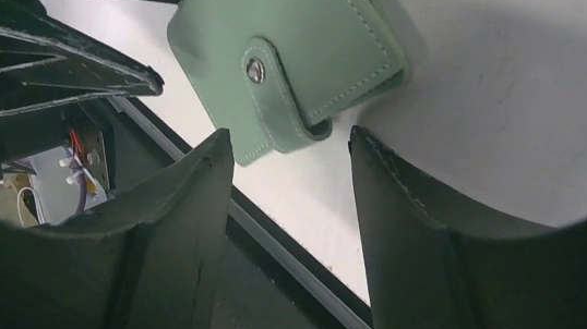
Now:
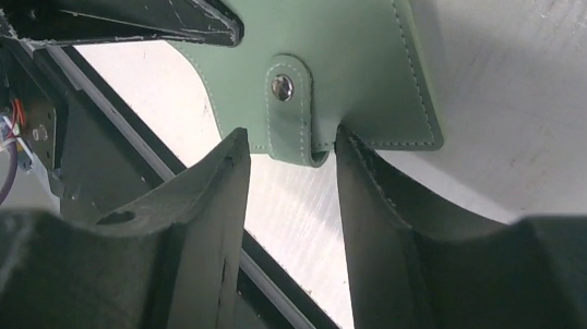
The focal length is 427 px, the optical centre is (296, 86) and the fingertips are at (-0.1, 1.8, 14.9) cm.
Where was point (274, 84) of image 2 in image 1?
[249, 69]
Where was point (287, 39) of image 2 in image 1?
[249, 23]
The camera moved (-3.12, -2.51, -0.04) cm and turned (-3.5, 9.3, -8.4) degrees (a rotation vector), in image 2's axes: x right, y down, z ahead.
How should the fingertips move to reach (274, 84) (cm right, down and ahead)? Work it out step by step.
Same point in image 1: (249, 69)
Lens distortion: small
Without the rotation = (249, 69) rotated by (3.5, -9.3, 8.4) degrees = (182, 30)
Shift in x = 182 - 274 = -92 px
Pixels from centre = 182 - 296 = -114 px
Depth = (focal length × move right - pixels from centre × move ahead) / shift = (427 × (-3.12) - (-114) × (-0.04)) / (-92) = (-1332.24 - 4.56) / (-92) = -1336.8 / (-92) = 14.5 cm
Right of the camera = (x - centre x) × depth / focal length = (274 - 296) × 14.5 / 427 = -0.7 cm
Down from the camera = (y - centre y) × depth / focal length = (84 - 86) × 14.5 / 427 = -0.1 cm
Offset = (right, down, depth) - fingertips = (-0.7, -0.1, 14.5) - (-0.1, 1.8, 14.9) = (-0.6, -1.9, -0.4) cm
Between the fingers? maybe
